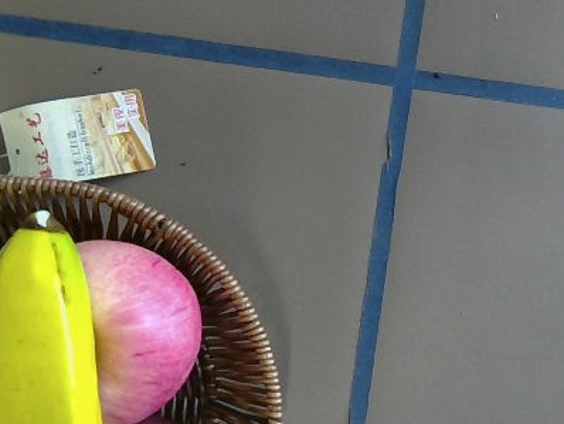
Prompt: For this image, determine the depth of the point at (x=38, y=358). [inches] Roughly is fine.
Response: 9

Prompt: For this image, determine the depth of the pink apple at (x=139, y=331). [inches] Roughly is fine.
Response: 11

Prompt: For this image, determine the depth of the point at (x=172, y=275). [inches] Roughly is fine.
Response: 12

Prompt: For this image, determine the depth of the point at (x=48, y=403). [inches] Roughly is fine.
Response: 9

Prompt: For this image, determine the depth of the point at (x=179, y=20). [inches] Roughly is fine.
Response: 14

